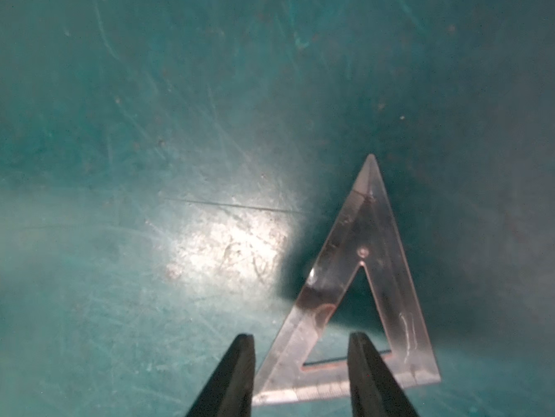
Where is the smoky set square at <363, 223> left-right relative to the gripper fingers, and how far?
1.1 in to the right, more or less.

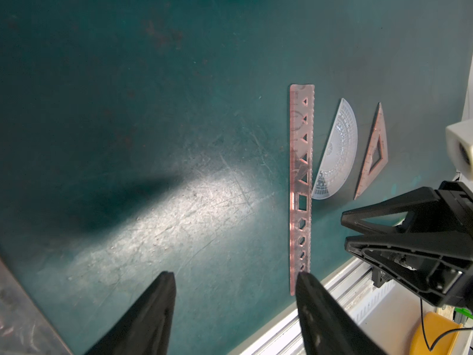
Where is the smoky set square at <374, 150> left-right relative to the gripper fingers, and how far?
7.2 in to the right, more or less.

